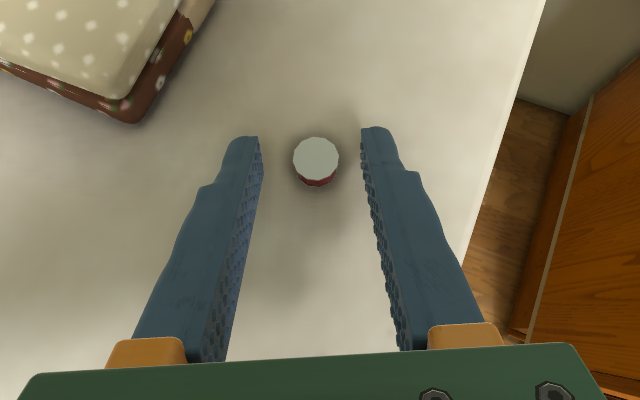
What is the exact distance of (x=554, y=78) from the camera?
92.7 cm

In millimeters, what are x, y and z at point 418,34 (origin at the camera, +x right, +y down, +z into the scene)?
(50, -84, 216)

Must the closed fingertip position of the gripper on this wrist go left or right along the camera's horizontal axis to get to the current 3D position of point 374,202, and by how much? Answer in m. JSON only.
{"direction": "right", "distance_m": 0.020}

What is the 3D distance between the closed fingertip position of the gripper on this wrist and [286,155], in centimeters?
3.6

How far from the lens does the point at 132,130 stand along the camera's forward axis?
0.676ft

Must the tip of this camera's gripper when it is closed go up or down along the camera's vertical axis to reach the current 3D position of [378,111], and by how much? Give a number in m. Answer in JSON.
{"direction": "up", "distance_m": 0.024}

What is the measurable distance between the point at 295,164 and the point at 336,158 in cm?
1.8

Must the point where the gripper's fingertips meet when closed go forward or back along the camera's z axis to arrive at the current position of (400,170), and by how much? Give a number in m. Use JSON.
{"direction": "back", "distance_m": 0.038}

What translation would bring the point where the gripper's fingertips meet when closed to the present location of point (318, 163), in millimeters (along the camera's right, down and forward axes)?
(3, 3, 19)

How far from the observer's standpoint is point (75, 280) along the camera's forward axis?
18.8cm

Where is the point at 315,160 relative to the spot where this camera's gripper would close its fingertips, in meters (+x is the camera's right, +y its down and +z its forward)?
(0.002, 0.002, 0.020)

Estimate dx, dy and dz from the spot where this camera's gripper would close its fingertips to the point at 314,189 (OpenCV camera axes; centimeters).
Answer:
(0.1, 1.4, 2.8)

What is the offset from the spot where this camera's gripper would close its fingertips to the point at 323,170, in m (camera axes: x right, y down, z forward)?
(0.005, 0.006, 0.018)

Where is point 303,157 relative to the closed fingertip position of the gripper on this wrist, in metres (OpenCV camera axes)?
(-0.004, 0.000, 0.020)

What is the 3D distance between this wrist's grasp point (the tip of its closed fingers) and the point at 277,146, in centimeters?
3.9

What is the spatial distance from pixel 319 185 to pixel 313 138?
0.071 ft

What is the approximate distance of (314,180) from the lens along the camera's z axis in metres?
0.19

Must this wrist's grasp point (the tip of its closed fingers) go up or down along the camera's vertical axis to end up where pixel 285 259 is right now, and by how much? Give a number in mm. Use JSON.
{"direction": "down", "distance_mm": 45}

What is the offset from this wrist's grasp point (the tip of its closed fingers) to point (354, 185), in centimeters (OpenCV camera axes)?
(1.9, 1.3, 2.8)

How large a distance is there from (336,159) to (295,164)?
18 mm
